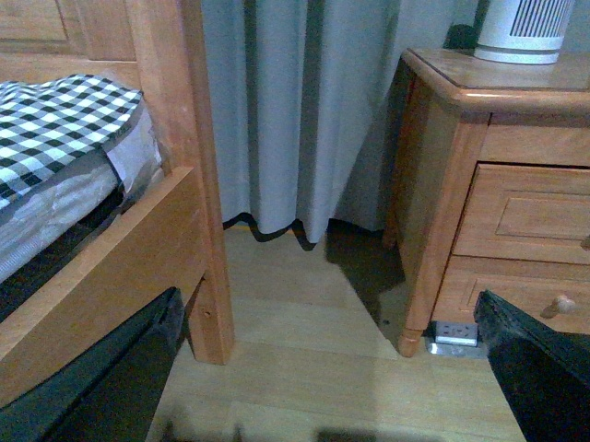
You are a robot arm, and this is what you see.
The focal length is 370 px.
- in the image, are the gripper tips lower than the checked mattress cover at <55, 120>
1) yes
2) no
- 1
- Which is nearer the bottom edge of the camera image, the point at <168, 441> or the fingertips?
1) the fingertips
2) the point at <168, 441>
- 2
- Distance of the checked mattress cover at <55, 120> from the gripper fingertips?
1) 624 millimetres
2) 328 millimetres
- 2
